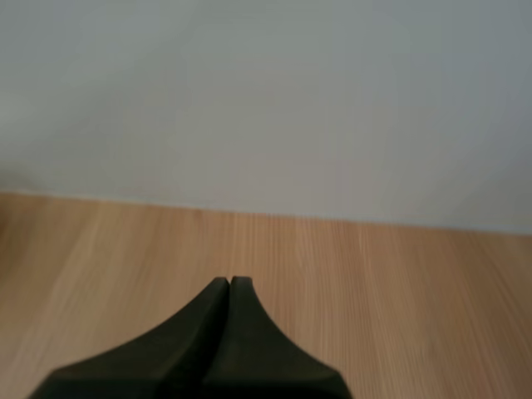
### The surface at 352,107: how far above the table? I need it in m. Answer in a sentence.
It's 0.173 m up.

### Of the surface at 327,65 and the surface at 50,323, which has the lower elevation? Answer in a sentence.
The surface at 50,323 is lower.

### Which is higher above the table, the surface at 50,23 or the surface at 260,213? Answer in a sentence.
The surface at 50,23 is higher.

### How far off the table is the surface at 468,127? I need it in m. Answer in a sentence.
Its height is 0.160 m.

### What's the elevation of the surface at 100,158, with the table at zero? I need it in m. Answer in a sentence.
Its height is 0.078 m.

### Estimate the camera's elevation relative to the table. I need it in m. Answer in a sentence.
The camera is at 0.338 m.

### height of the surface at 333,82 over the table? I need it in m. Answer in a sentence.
Its height is 0.198 m.

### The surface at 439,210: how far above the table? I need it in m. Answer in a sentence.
Its height is 0.031 m.

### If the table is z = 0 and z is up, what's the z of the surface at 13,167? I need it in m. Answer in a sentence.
Its height is 0.051 m.

